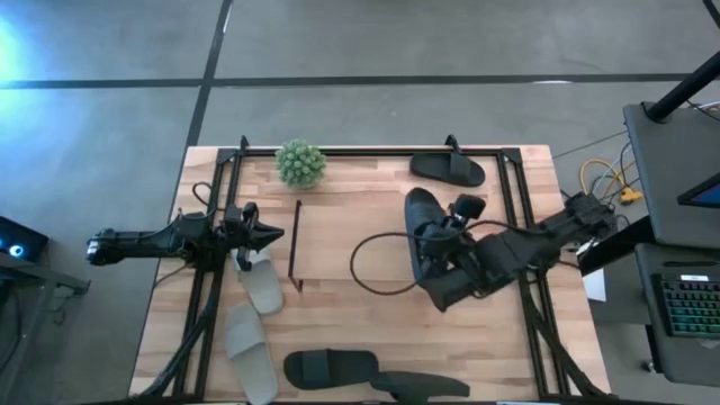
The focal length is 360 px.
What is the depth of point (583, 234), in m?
0.691
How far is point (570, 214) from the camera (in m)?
0.603
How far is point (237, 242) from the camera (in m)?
0.853
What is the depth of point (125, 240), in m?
0.856
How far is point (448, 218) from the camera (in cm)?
70.3
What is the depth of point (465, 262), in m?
0.603
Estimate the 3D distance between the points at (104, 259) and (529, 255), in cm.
96.5
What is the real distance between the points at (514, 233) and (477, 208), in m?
0.113
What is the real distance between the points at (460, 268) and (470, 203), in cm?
12.8
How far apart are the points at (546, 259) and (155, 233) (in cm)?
95.3
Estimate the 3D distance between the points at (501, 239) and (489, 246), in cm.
2.4
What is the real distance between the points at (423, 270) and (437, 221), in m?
0.105
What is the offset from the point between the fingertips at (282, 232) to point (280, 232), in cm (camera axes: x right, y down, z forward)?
-0.4, -0.1, -0.8
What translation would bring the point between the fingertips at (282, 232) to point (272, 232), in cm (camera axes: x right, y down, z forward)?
-2.2, -0.1, -1.1
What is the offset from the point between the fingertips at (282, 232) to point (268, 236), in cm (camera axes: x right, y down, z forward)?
-3.2, 1.0, -1.6
